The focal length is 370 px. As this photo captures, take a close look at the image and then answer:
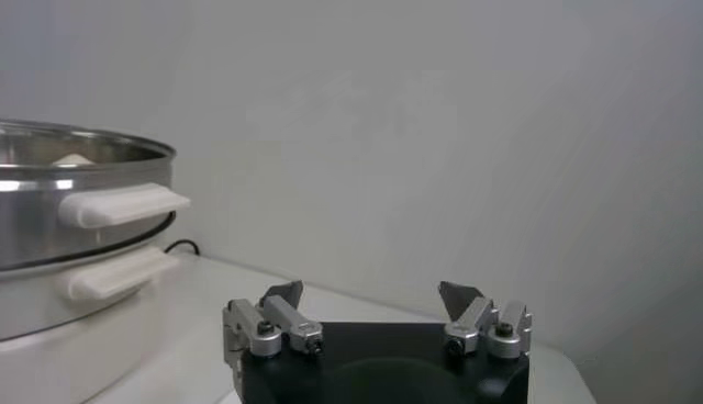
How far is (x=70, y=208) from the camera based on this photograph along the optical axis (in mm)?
257

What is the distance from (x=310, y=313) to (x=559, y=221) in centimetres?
37.6

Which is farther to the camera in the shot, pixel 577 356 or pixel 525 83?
pixel 577 356

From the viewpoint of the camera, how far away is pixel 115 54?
2.105 feet

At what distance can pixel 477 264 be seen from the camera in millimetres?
544

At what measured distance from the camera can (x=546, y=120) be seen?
48.2 centimetres

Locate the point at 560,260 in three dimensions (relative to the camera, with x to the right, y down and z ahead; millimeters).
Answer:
(292, 77, 515)

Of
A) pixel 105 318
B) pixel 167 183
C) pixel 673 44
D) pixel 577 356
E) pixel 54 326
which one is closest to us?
pixel 54 326

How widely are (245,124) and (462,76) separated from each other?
34.8 centimetres

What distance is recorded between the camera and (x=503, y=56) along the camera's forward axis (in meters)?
0.480

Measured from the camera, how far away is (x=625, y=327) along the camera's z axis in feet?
1.685

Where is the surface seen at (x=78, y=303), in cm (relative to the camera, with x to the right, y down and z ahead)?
(-22.0, 7.7, 28.7)

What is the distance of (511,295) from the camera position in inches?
21.33

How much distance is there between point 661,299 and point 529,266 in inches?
6.87

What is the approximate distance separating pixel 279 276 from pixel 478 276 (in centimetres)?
32.7

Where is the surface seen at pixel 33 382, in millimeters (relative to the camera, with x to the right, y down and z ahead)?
(-247, 135, 278)

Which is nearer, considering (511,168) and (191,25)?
(511,168)

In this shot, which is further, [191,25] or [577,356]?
[191,25]

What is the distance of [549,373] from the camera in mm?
479

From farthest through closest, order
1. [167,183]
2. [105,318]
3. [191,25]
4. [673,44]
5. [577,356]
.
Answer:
[191,25] > [577,356] > [673,44] > [167,183] > [105,318]

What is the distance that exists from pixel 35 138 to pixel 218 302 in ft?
0.991

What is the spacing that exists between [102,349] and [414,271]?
1.327 feet

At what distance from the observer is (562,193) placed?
1.627 feet
